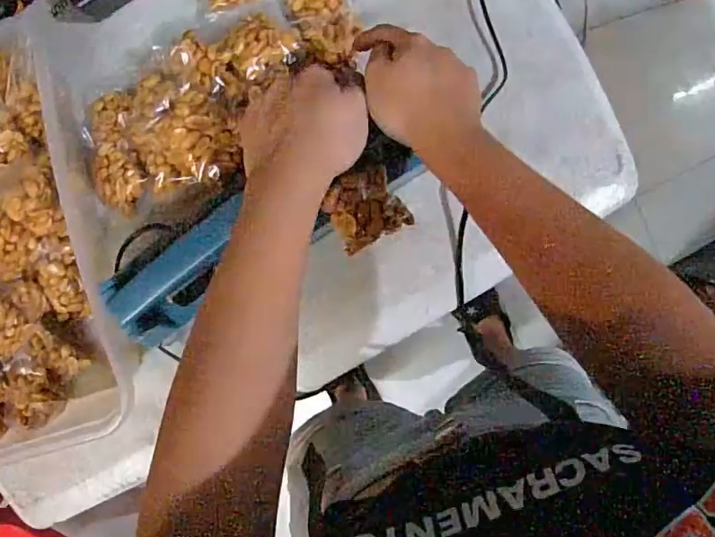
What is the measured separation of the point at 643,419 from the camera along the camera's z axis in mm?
237

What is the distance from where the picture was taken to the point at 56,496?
474mm

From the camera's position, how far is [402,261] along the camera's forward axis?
460mm

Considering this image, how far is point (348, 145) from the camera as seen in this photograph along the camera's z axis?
319mm

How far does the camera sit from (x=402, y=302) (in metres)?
0.47

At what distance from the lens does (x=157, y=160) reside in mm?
426

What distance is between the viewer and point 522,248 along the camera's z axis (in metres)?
0.28
